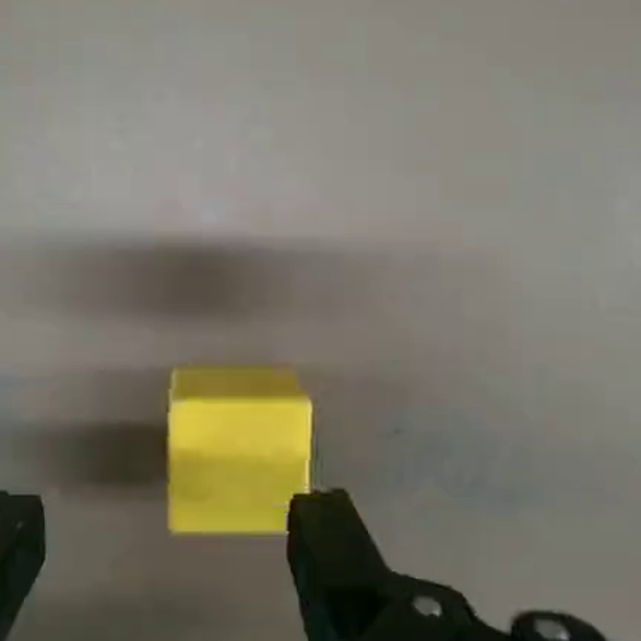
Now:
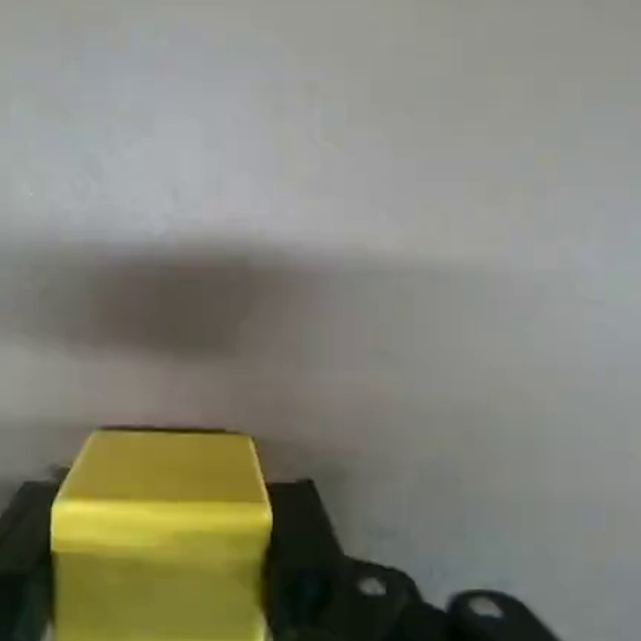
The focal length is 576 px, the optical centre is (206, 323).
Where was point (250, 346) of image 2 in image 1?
[278, 303]
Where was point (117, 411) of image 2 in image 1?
[185, 359]
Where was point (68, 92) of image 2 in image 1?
[132, 129]
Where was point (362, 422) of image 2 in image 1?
[365, 352]
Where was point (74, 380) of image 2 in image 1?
[152, 339]
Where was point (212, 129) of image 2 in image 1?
[239, 147]
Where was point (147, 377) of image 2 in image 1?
[205, 332]
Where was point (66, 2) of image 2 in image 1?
[125, 63]
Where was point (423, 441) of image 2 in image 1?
[411, 363]
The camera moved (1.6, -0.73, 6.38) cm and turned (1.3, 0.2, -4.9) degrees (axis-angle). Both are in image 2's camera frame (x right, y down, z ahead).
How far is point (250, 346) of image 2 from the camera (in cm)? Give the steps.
Match in image 1: (278, 303)
Lens distortion: small
Corrected for the turn = (278, 303) rotated by (-1.3, -0.2, 4.9) degrees = (277, 322)
Shift in x = 277 − 250 = 27 px
Pixels from centre = 277 − 206 = 71 px
Depth = (focal length × move right − pixels from centre × move ahead) ÷ shift = (576 × 1.6 − 71 × 6.38) ÷ 27 = (921.6 − 452.98) ÷ 27 = 468.62 ÷ 27 = 17.4 cm
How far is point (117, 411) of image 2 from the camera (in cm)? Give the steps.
Match in image 1: (185, 359)
Lens distortion: small
Corrected for the turn = (185, 359) rotated by (-1.3, -0.2, 4.9) degrees = (179, 370)
Shift in x = 179 − 117 = 62 px
Pixels from centre = 179 − 206 = -27 px
Depth = (focal length × move right − pixels from centre × move ahead) ÷ shift = (576 × 1.6 − (-27) × 6.38) ÷ 62 = (921.6 − (-172.26)) ÷ 62 = 1093.86 ÷ 62 = 17.6 cm
